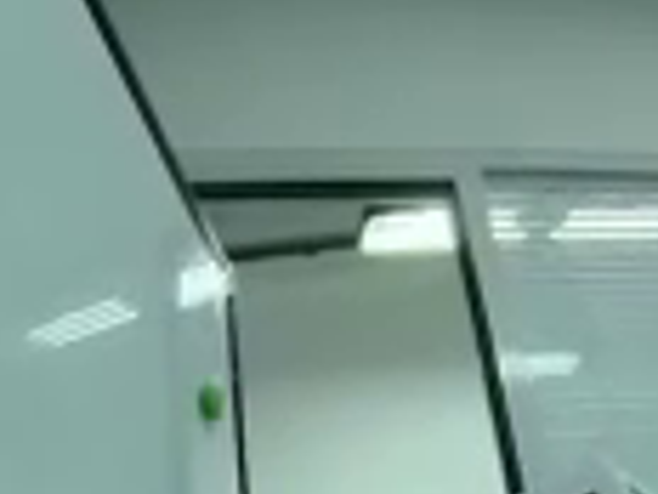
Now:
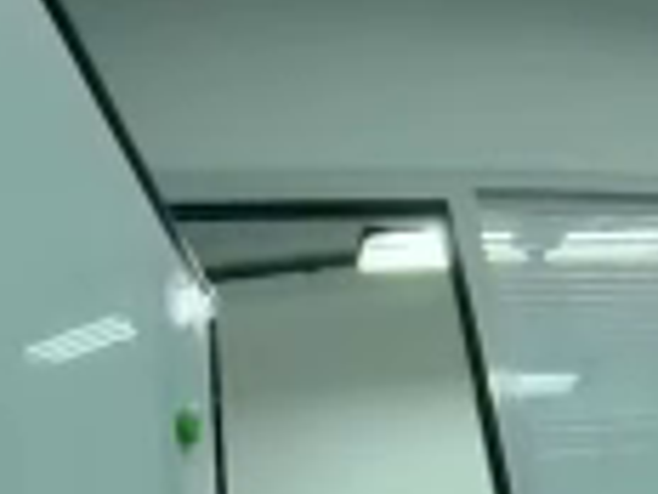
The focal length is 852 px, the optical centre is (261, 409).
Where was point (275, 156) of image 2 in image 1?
[281, 135]
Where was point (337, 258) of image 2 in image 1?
[340, 240]
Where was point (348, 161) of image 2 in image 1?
[355, 141]
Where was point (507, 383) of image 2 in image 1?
[515, 364]
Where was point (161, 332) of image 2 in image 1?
[165, 313]
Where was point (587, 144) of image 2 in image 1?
[593, 124]
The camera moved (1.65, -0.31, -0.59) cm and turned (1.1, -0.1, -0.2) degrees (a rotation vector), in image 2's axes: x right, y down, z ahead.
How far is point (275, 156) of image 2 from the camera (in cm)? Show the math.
Match in image 1: (281, 135)
Lens distortion: too large to triangulate
Depth by eye ≈ 166.1 cm
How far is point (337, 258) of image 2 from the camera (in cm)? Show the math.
Match in image 1: (340, 240)
Lens distortion: small
With the camera's turn undone = (340, 240) rotated by (-1.1, 0.1, 0.2) degrees = (342, 257)
Shift in x = 342 − 337 = 5 px, too small to triangulate
Depth by eye ≈ 347.0 cm
